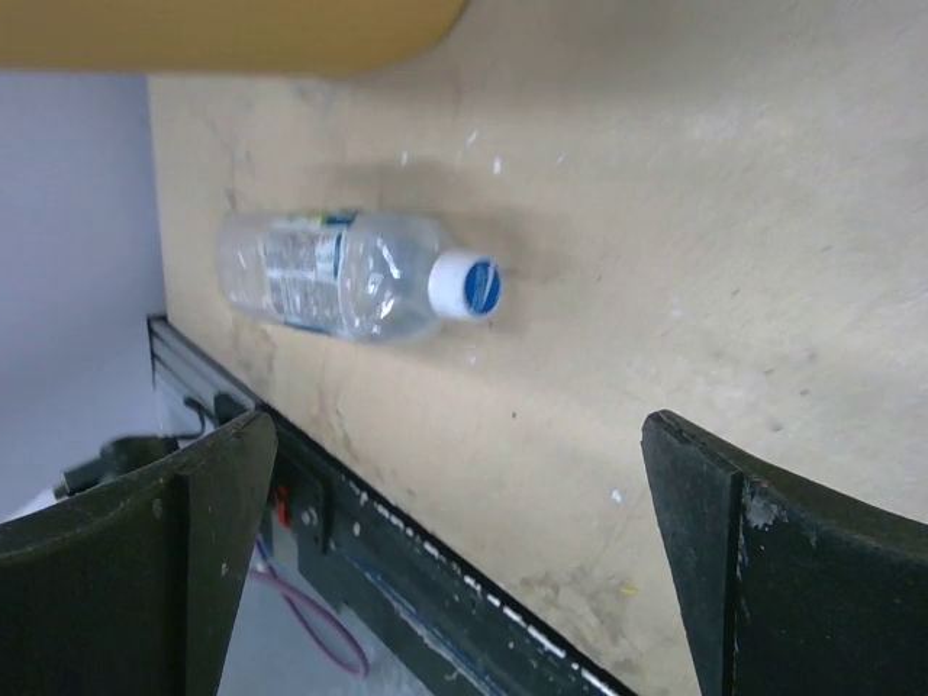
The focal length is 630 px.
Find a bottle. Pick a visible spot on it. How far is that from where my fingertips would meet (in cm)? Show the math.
Where the fingertips would meet: pixel (457, 423), depth ≈ 15.0 cm
Bottle: pixel (355, 276), depth ≈ 29.7 cm
Forward = object depth − fingertip depth = 29.7 − 15.0 = 14.7 cm
Right of the fingertips ≈ -5.0 cm
Down from the fingertips ≈ -5.4 cm
Distance = √(forward² + right² + down²) = √(14.7² + (-5.0)² + (-5.4)²) = 16.4 cm
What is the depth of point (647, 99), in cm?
23.8
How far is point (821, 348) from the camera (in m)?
0.211
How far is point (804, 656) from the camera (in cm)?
8.0
